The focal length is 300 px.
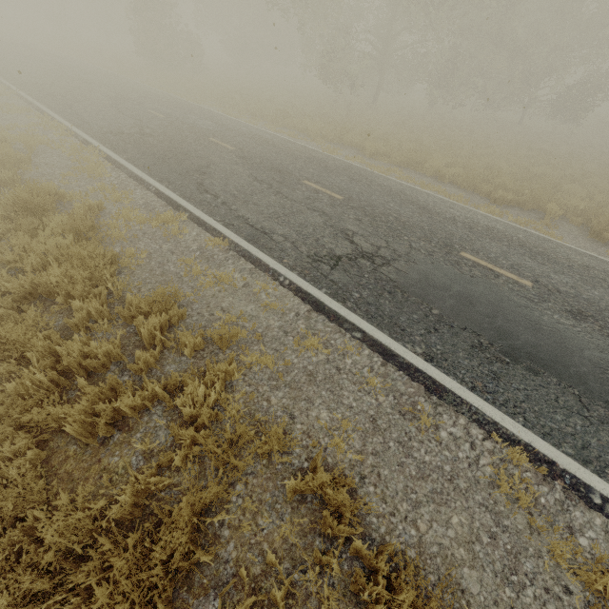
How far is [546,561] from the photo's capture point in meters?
2.87

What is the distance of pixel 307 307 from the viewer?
5.18m

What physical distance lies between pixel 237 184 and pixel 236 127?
7105 mm

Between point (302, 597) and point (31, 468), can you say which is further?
point (31, 468)

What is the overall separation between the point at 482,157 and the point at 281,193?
12.1 meters

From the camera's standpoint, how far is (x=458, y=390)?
4.11 meters

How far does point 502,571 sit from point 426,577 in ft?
2.45

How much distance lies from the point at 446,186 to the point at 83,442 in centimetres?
1288

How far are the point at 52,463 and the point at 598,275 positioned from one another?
10.4m

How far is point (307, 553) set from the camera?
2.72 m

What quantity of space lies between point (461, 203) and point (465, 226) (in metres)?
2.45

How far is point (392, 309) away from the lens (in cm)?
518

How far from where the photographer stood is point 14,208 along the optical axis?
18.4ft

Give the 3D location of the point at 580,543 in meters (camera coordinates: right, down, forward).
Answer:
(2.76, 2.39, 3.04)

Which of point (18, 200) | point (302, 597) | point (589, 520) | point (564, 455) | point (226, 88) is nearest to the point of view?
point (302, 597)

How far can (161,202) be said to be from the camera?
24.7 feet

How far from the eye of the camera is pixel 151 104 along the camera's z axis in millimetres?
14914

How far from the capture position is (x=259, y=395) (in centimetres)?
386

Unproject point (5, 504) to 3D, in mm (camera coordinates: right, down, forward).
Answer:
(-2557, 1711, 2602)

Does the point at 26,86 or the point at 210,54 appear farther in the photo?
the point at 210,54

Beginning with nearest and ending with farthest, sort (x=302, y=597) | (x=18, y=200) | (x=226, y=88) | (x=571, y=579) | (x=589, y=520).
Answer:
(x=302, y=597) < (x=571, y=579) < (x=589, y=520) < (x=18, y=200) < (x=226, y=88)

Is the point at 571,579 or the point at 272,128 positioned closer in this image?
the point at 571,579

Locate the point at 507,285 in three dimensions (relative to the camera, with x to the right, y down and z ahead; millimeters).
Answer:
(4058, -371, 6082)
